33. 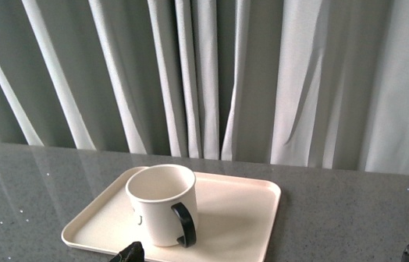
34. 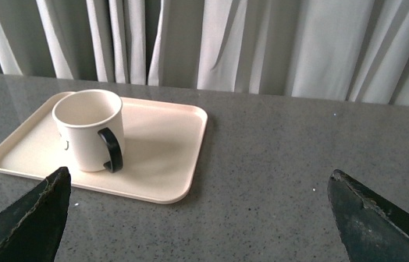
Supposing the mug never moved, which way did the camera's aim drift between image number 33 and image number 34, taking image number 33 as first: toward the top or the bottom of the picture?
the bottom
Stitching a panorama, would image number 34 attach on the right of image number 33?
yes
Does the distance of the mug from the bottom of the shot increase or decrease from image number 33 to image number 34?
increase
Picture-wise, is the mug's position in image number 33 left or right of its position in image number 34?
right
